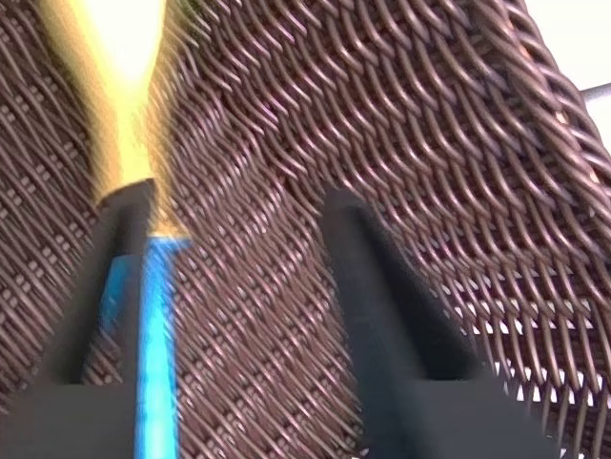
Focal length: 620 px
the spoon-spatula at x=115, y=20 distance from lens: 19.2 centimeters
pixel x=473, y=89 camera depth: 19.2 centimeters
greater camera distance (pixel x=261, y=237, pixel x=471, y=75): pixel x=261, y=237
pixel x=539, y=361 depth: 24.2 centimeters
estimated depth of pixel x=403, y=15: 18.7 centimeters
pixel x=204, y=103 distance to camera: 23.0 centimeters
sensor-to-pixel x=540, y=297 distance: 23.0 centimeters
